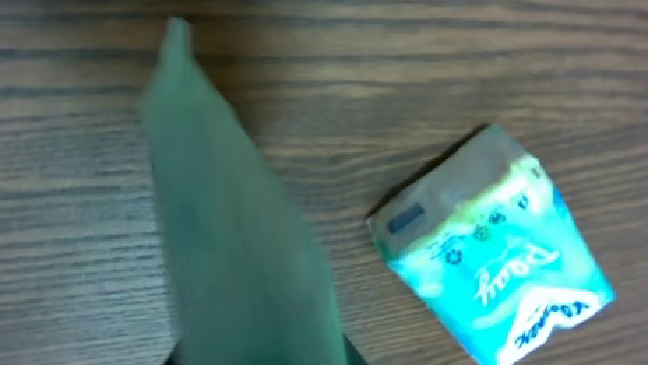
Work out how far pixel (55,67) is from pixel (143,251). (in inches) 2.3 in
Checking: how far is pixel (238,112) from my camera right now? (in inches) 4.9 in
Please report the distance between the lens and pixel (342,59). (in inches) 5.0 in
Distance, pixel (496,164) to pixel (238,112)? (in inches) 3.0 in
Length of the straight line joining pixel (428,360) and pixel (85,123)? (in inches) 6.3 in
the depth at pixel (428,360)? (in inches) 7.6 in
